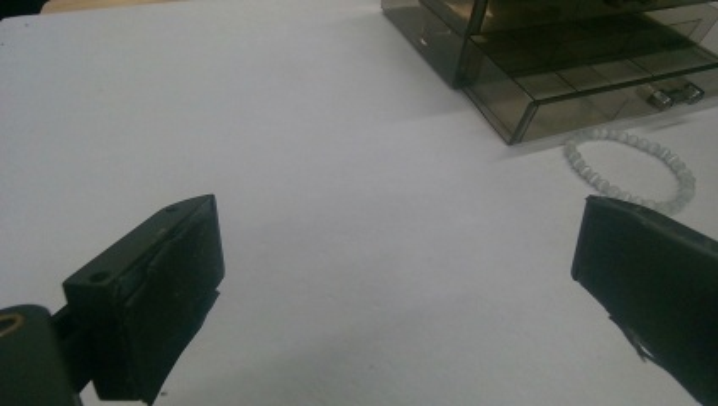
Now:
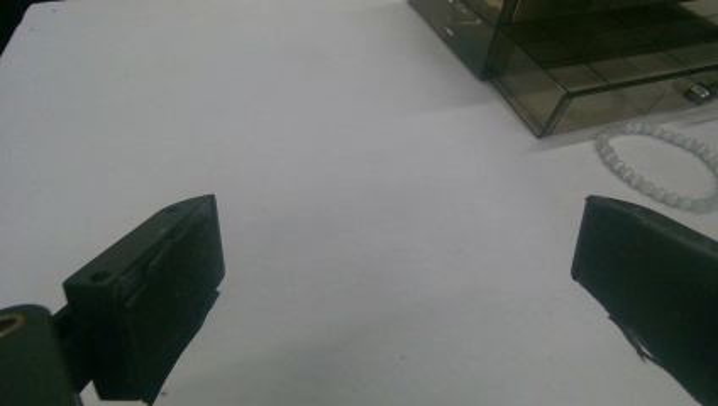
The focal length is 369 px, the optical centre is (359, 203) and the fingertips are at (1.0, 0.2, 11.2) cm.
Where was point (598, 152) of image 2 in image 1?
[566, 158]
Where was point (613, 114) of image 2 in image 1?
[581, 120]
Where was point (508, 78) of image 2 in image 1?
[480, 87]
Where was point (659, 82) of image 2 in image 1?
[624, 88]
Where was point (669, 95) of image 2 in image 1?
[633, 101]
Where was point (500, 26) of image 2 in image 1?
[469, 36]
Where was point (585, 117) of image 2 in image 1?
[553, 124]
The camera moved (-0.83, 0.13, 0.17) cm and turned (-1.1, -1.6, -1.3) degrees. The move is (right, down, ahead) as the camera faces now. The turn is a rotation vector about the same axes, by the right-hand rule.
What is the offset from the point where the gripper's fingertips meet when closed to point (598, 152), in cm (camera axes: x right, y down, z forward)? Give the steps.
In image 1: (566, 158)
Lens distortion: small
Corrected for the turn = (566, 158) rotated by (1.1, 1.6, 1.3) degrees = (581, 155)
Shift in x = 581 - 598 = -17 px
Pixels from centre = 581 - 359 = 222 px
Depth = (focal length × move right - pixels from centre × move ahead) / shift = (369 × (-0.83) - 222 × 0.17) / (-17) = (-306.27 - 37.74) / (-17) = -344.01 / (-17) = 20.2 cm
Right of the camera = (x - centre x) × depth / focal length = (598 - 359) × 20.2 / 369 = 13.1 cm
Down from the camera = (y - centre y) × depth / focal length = (152 - 203) × 20.2 / 369 = -2.8 cm
From the fingertips = (right, down, depth) - fingertips = (13.1, -2.8, 20.2) - (1.0, 0.2, 11.2) = (12.1, -3.0, 9.0) cm
Between the fingers? no
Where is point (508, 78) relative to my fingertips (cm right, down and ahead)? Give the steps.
In image 1: (480, 87)
Lens distortion: small, but the parallax is too slight for a reliable depth
Depth ≈ 22.9 cm
Right of the camera ≈ 9.4 cm
Down from the camera ≈ -7.8 cm
From the fingertips = (right, down, depth) - fingertips = (9.4, -7.8, 22.9) - (1.0, 0.2, 11.2) = (8.4, -8.0, 11.7) cm
Between the fingers? no
